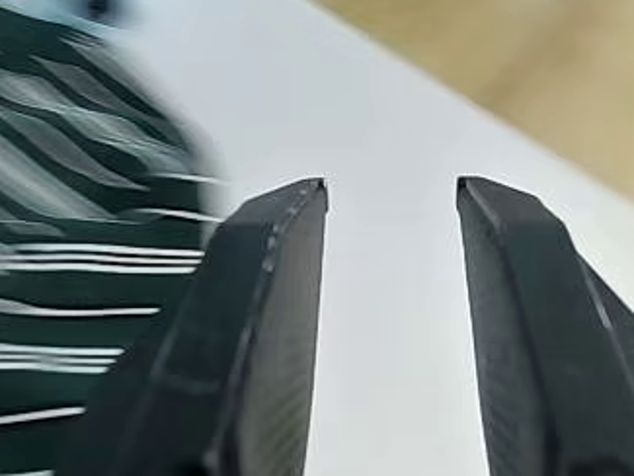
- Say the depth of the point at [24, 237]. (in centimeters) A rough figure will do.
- In this image, the depth of the point at [24, 237] is roughly 22 cm.
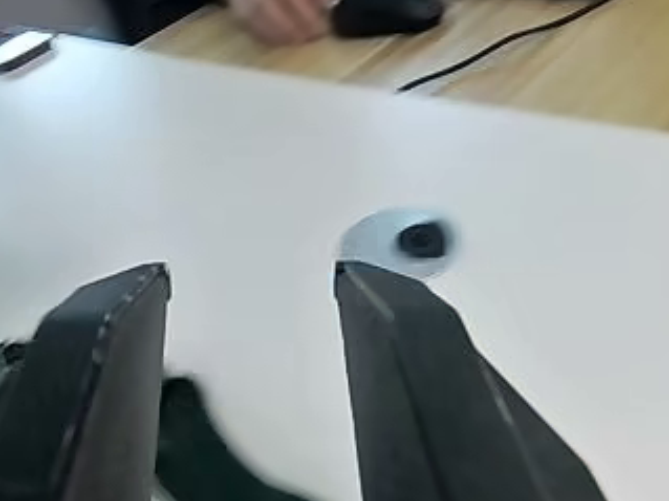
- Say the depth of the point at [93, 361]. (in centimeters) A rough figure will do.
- In this image, the depth of the point at [93, 361] is roughly 6 cm.
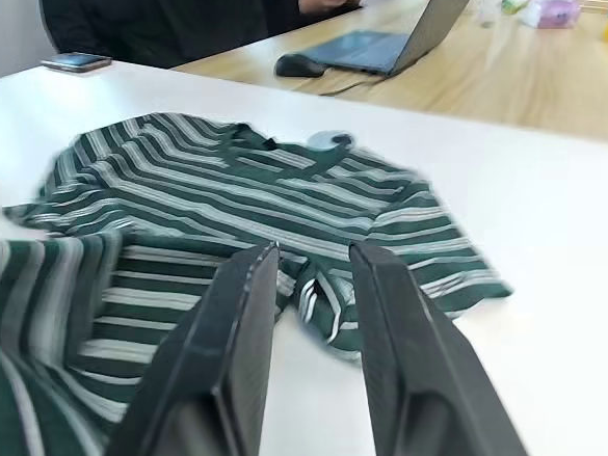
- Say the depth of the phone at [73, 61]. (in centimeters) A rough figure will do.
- In this image, the depth of the phone at [73, 61] is roughly 71 cm.
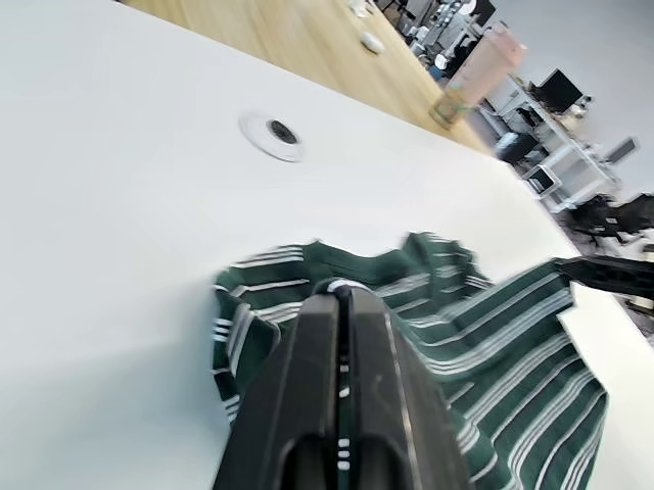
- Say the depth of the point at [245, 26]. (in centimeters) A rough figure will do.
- In this image, the depth of the point at [245, 26] is roughly 38 cm.
